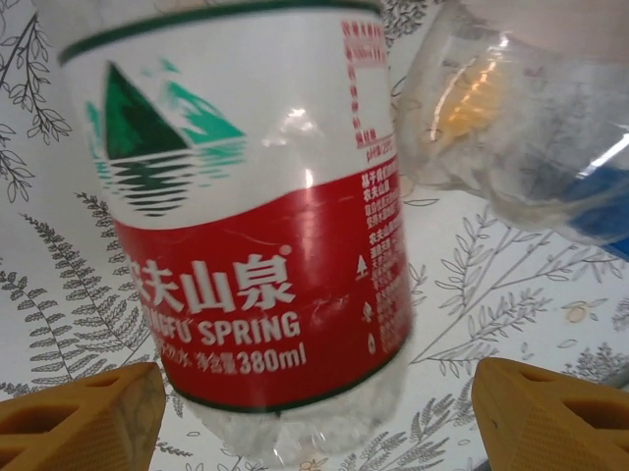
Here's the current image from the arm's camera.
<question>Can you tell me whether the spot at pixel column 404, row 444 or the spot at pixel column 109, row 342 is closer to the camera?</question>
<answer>Closer: the spot at pixel column 109, row 342</answer>
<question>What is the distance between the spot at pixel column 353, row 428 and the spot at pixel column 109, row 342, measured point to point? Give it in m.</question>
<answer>Estimated: 0.104 meters.</answer>
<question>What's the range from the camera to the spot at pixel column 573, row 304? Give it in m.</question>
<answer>Its depth is about 0.155 meters.</answer>
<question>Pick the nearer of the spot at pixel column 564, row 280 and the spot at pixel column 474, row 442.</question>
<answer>Looks like the spot at pixel column 564, row 280.</answer>
